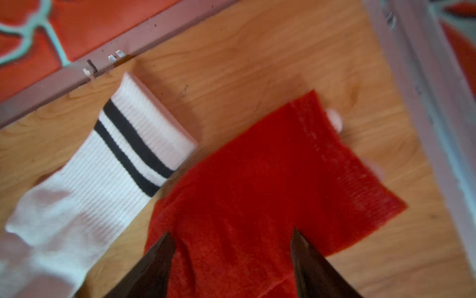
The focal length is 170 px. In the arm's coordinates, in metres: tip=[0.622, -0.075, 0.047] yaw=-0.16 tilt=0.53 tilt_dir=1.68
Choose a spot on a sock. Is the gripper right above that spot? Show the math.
Sock: at (70, 216)
Spot straight below the gripper: (233, 240)
Error right in the image ≈ -0.130 m
Error up in the image ≈ -0.001 m
Image right, in the arm's axes = (cos(yaw), sin(yaw)) = (cos(-0.16), sin(-0.16)) = (0.987, -0.159)
Image up, in the arm's axes = (-sin(yaw), cos(yaw)) = (0.159, 0.987)
Move = error right × image right + error up × image up = -0.130 × (0.987, -0.159) + (-0.001) × (0.159, 0.987) = (-0.128, 0.020) m
Target = tip + move = (0.622, -0.075) + (-0.128, 0.020) = (0.494, -0.055) m
Length of the move = √((-0.128)² + 0.020²) = 0.130 m
Lined up (within 0.02 m)? 0.130 ≥ 0.02, so no
